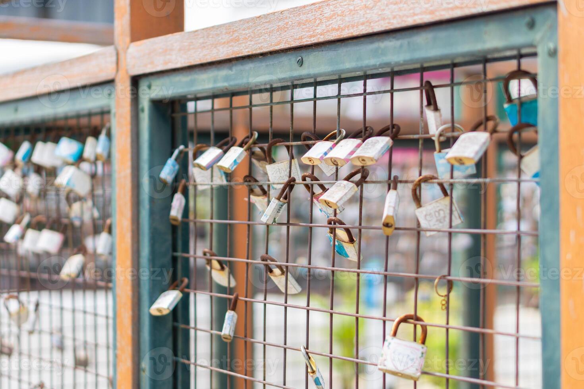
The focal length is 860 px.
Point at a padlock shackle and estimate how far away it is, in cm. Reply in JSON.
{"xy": [407, 319], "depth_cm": 96.9}
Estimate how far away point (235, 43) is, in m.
1.11
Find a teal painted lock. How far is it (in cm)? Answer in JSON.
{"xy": [524, 101], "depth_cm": 91.3}
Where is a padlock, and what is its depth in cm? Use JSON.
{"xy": [403, 352], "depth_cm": 94.2}
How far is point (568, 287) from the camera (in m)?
0.84
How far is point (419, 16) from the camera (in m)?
0.92
